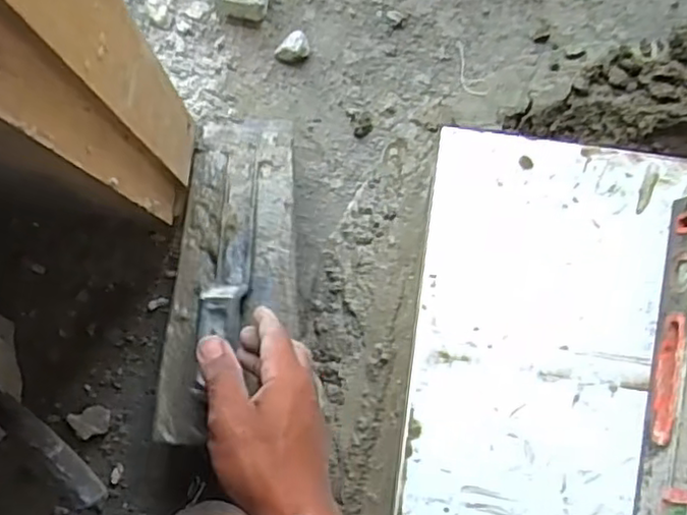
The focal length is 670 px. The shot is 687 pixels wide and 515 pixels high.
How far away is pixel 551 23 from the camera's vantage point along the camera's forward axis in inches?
27.31

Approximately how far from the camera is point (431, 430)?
621 millimetres

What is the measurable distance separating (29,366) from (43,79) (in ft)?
1.36

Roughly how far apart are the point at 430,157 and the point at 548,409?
264 mm

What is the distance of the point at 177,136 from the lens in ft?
1.82

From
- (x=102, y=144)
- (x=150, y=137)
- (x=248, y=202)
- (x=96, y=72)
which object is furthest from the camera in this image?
(x=248, y=202)

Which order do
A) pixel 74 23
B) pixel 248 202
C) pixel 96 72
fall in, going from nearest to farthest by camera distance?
pixel 74 23 < pixel 96 72 < pixel 248 202

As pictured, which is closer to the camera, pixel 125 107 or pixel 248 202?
pixel 125 107

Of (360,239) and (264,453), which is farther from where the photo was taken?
(360,239)

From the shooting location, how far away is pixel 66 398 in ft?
2.10

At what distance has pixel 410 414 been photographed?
2.046 ft

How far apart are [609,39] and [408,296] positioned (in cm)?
32.5

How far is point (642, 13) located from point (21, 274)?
0.66 metres

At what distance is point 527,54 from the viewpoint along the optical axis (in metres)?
0.69

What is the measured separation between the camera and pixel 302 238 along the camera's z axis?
26.47 inches

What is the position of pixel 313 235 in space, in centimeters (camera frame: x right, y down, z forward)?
(-3.0, -2.0, 67.2)

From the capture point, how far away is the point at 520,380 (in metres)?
0.63

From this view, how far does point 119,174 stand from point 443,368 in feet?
1.13

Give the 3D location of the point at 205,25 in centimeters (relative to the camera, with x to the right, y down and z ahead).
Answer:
(-13.4, -22.0, 67.2)

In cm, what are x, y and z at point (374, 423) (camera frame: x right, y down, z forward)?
(2.9, 16.0, 62.8)

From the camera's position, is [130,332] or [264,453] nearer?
[264,453]

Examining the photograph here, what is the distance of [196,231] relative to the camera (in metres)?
0.60

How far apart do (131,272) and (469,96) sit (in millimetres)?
368
